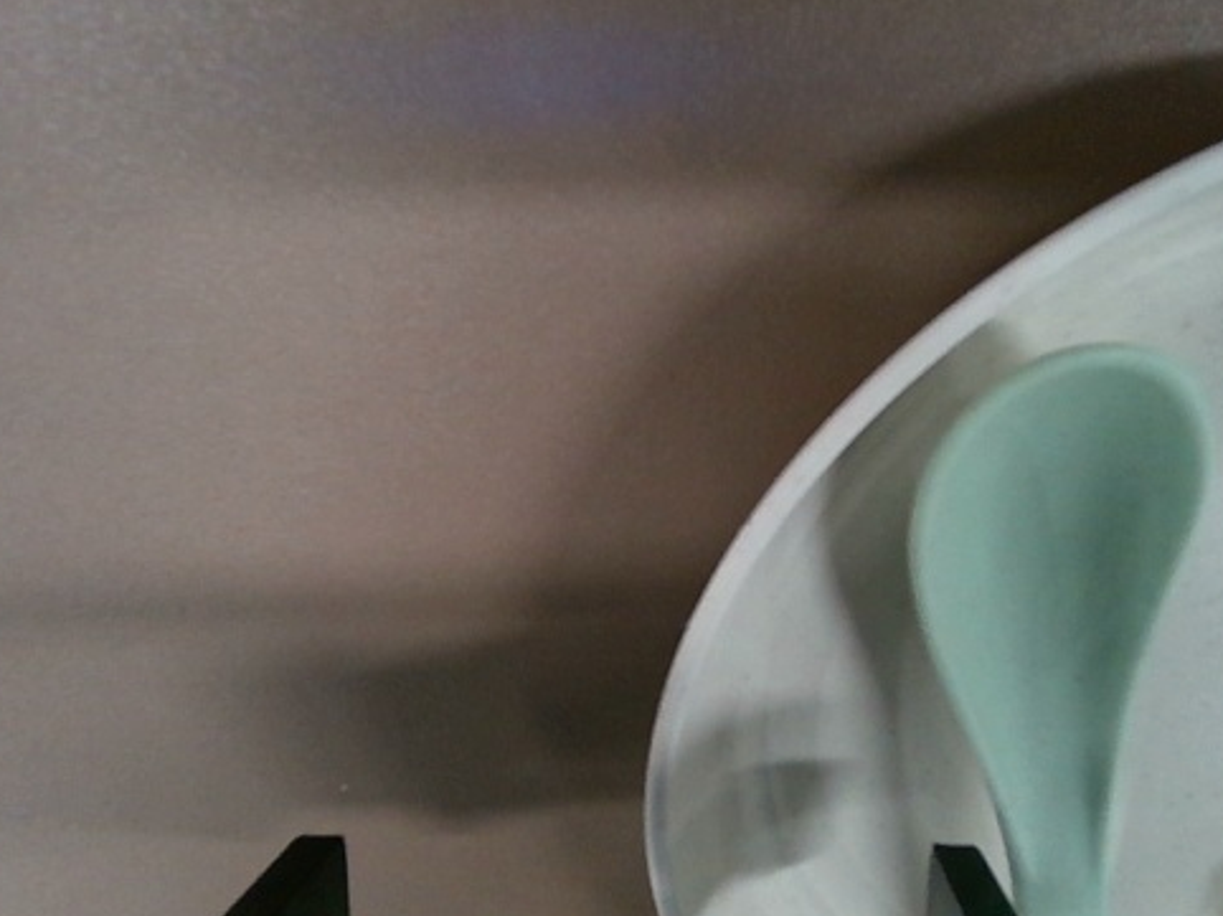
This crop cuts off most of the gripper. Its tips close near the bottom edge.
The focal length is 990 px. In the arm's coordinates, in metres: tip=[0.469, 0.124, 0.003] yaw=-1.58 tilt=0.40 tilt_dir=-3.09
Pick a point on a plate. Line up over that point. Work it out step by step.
Plate: at (813, 765)
Where the gripper would land: (639, 865)
Gap right in the image ≈ 0.029 m
Gap up in the image ≈ 0.025 m
Image right, in the arm's axes = (cos(yaw), sin(yaw)) = (cos(-1.58), sin(-1.58)) = (-0.009, -1.000)
Image up, in the arm's axes = (-sin(yaw), cos(yaw)) = (1.000, -0.009)
Move = gap right * image right + gap up * image up = 0.029 * (-0.009, -1.000) + 0.025 * (1.000, -0.009) = (0.025, -0.029) m
New position = tip + move = (0.469, 0.124) + (0.025, -0.029) = (0.494, 0.095) m
Length of the move = sqrt(0.025^2 + (-0.029)^2) = 0.038 m
Lined up to begin with (within 0.02 m)? 0.038 >= 0.02, so no
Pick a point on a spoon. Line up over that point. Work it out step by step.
Spoon: at (1056, 506)
Where the gripper would land: (639, 865)
Gap right in the image ≈ 0.058 m
Gap up in the image ≈ 0.074 m
Image right, in the arm's axes = (cos(yaw), sin(yaw)) = (cos(-1.58), sin(-1.58)) = (-0.009, -1.000)
Image up, in the arm's axes = (-sin(yaw), cos(yaw)) = (1.000, -0.009)
Move = gap right * image right + gap up * image up = 0.058 * (-0.009, -1.000) + 0.074 * (1.000, -0.009) = (0.073, -0.059) m
New position = tip + move = (0.469, 0.124) + (0.073, -0.059) = (0.542, 0.065) m
Length of the move = sqrt(0.073^2 + (-0.059)^2) = 0.094 m
Lined up to begin with (within 0.02 m)? 0.094 >= 0.02, so no
